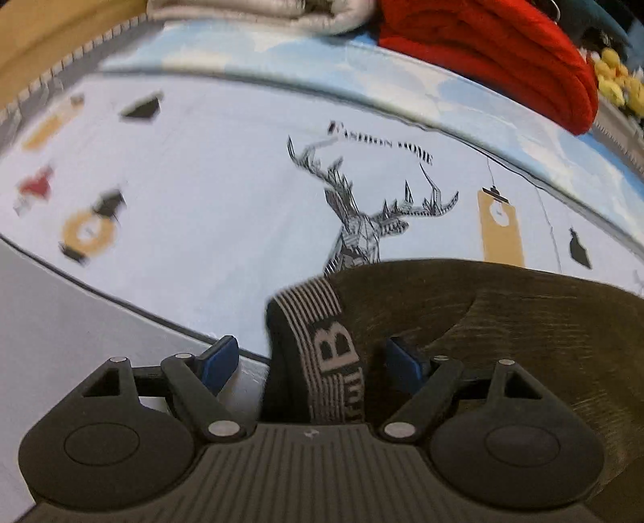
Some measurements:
depth check: the point at (346, 246) vs the point at (229, 480), which is farther the point at (346, 246)
Find a red folded garment. Give the pixel, then the depth in cm. (502, 52), 40 cm
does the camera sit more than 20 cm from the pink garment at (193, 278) not in this picture
